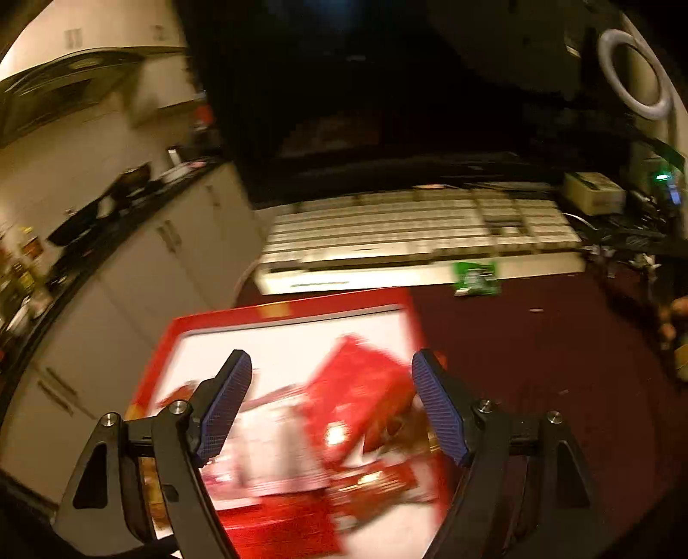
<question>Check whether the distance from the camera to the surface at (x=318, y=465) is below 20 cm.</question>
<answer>yes</answer>
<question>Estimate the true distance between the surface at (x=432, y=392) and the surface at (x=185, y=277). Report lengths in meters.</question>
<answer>approx. 1.174 m</answer>
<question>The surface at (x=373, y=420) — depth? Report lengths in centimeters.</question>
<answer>approx. 15.3 cm</answer>
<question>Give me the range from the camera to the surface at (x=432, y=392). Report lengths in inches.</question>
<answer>approx. 3.6 in</answer>
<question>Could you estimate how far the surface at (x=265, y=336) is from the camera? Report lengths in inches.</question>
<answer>approx. 10.4 in</answer>
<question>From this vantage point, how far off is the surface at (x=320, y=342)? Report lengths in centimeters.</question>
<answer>approx. 24.5 cm</answer>
